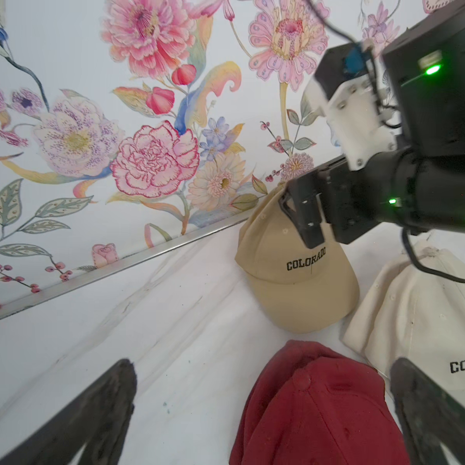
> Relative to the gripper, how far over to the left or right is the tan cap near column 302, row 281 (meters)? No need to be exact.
right by 0.06 meters
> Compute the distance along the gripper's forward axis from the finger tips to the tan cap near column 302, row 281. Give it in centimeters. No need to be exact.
approx. 29 centimeters
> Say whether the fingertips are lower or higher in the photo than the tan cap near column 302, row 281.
lower
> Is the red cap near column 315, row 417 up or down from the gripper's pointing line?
down
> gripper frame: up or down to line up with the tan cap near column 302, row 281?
down
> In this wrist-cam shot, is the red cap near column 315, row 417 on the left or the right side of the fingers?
right
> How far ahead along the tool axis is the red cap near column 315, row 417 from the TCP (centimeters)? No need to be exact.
approx. 7 centimeters
